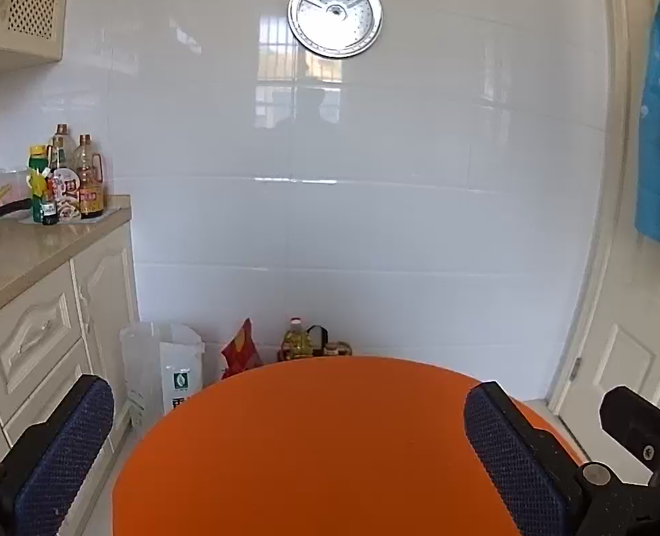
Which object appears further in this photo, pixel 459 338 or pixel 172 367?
pixel 459 338

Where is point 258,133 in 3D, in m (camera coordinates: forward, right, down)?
(1.425, -0.244, -0.469)

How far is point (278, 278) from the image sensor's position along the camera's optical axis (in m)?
1.604

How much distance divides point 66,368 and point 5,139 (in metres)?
1.064

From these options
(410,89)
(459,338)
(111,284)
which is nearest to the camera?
(111,284)

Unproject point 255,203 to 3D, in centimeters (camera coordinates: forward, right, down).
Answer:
(150.5, -26.3, -23.0)

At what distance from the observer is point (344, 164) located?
58.58 inches

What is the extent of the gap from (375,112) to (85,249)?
1.049 metres

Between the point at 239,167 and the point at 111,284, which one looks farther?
the point at 239,167

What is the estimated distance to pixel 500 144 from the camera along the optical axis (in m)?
1.510

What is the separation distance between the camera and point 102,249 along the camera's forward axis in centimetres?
105.5

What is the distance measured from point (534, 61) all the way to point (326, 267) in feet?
3.859

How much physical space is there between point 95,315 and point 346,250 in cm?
91.7

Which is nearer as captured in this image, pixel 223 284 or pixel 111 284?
pixel 111 284

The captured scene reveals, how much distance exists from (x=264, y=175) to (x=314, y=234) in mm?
281

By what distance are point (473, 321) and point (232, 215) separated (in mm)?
1079

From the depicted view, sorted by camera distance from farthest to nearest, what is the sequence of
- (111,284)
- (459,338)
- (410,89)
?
(459,338) → (410,89) → (111,284)

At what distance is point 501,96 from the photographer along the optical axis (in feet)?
4.756

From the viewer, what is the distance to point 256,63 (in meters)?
1.342

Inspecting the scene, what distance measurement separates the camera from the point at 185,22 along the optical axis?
126.4cm

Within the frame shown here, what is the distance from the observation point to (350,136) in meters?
1.458

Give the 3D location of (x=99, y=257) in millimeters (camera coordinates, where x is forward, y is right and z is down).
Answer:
(1040, -621, -24)

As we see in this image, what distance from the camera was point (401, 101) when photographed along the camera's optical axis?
1.431m
